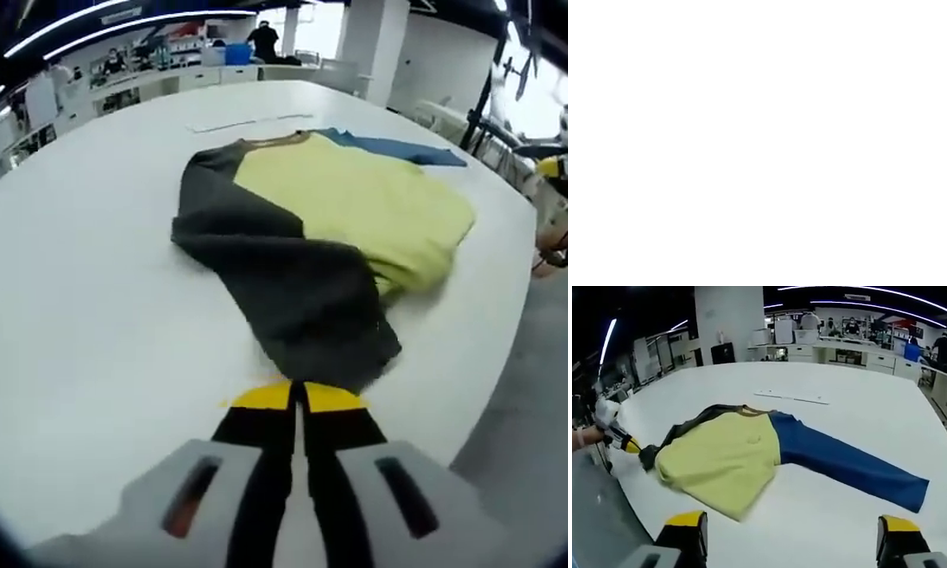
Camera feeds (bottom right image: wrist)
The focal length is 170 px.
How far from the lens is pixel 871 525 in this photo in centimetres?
17.8

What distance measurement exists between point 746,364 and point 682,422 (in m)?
0.790

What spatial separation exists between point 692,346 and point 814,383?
3726mm

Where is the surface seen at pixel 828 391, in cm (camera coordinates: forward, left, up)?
(60.1, -26.2, 14.2)

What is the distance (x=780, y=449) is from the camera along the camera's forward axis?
1.153 ft

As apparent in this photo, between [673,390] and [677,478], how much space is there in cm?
89.3

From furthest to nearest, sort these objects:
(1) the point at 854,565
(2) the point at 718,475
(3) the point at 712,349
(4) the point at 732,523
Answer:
(3) the point at 712,349 → (2) the point at 718,475 → (4) the point at 732,523 → (1) the point at 854,565

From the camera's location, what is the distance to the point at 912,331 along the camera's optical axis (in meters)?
2.733

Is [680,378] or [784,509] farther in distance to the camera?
[680,378]

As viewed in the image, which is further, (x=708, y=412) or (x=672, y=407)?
(x=672, y=407)

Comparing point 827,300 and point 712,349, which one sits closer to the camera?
point 712,349

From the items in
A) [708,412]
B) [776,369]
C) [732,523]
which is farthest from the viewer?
[776,369]

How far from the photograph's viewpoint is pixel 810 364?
99.1 centimetres

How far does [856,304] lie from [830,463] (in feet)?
20.447

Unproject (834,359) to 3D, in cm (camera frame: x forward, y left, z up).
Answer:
(408.6, -201.7, 193.9)

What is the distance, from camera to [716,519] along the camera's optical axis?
0.247m

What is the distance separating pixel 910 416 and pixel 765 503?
507 mm

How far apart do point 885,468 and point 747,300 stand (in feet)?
11.983

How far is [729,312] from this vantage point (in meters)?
2.550

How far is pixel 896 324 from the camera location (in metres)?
3.297

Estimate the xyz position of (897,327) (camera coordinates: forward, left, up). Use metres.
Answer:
(3.275, -4.143, 3.363)

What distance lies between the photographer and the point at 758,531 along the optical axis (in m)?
0.220

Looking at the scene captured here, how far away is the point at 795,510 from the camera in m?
0.238
